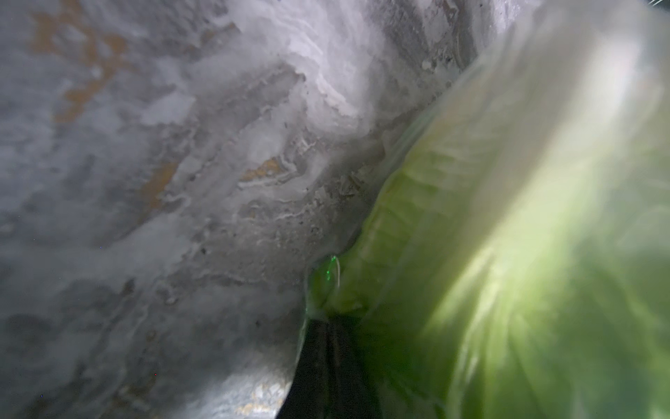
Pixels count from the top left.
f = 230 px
Give me the range from the camera to the spot at pixel (198, 255). Tell me briefly.
=> I'd say 6.6 centimeters.
How far is the spot at pixel (327, 399) from the spot at pixel (409, 63)? Tell me briefly.
=> Close to 11.9 centimeters.
Tell me if the spot at pixel (285, 146) is beyond 10 centimeters from the camera. Return a boolean.
=> False
What's the distance from my viewpoint to the spot at pixel (327, 399)? Tell me briefly.
=> 6.1 centimeters, roughly.
I need to know which is nearer the camera, the spot at pixel (391, 82) or the spot at pixel (230, 91). Tell me briefly.
=> Going with the spot at pixel (230, 91).
Please tell me the depth of the spot at pixel (409, 63) as seen from the camera. Tell me briefly.
=> Approximately 10.4 centimeters.
depth from camera for the spot at pixel (380, 56)
Tell me briefly.
=> Its depth is about 9.3 centimeters.
